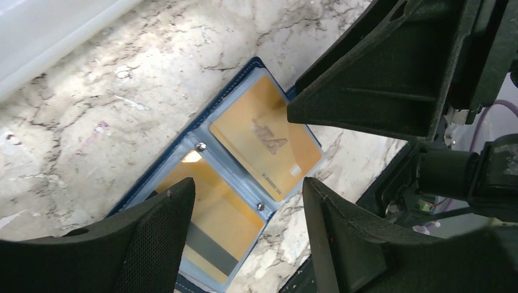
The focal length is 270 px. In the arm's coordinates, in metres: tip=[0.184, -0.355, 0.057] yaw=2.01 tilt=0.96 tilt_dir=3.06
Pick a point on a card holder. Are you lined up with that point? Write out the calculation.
Card holder: at (247, 154)
Spot straight below the gripper: (216, 173)
Offset right in the picture: about 0.024 m
Offset up in the picture: about 0.012 m
Picture right, in the arm's axes = (cos(yaw), sin(yaw)) = (cos(2.01), sin(2.01)) = (-0.425, 0.905)
Picture up, in the arm's axes = (-sin(yaw), cos(yaw)) = (-0.905, -0.425)
Move = offset right * picture right + offset up * picture up = 0.024 * (-0.425, 0.905) + 0.012 * (-0.905, -0.425) = (-0.021, 0.017) m
Target = tip + move = (0.184, -0.355) + (-0.021, 0.017) = (0.163, -0.338) m
Distance to move = sqrt((-0.021)^2 + 0.017^2) = 0.027 m
Lined up (within 0.02 m)? 0.027 >= 0.02, so no
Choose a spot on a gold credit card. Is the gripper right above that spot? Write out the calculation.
Gold credit card: at (272, 146)
Spot straight below the gripper: (216, 173)
Offset right in the picture: about 0.048 m
Offset up in the picture: about 0.016 m
Picture right, in the arm's axes = (cos(yaw), sin(yaw)) = (cos(2.01), sin(2.01)) = (-0.425, 0.905)
Picture up, in the arm's axes = (-sin(yaw), cos(yaw)) = (-0.905, -0.425)
Move = offset right * picture right + offset up * picture up = 0.048 * (-0.425, 0.905) + 0.016 * (-0.905, -0.425) = (-0.035, 0.037) m
Target = tip + move = (0.184, -0.355) + (-0.035, 0.037) = (0.149, -0.318) m
Distance to move = sqrt((-0.035)^2 + 0.037^2) = 0.051 m
Lined up (within 0.02 m)? 0.051 >= 0.02, so no
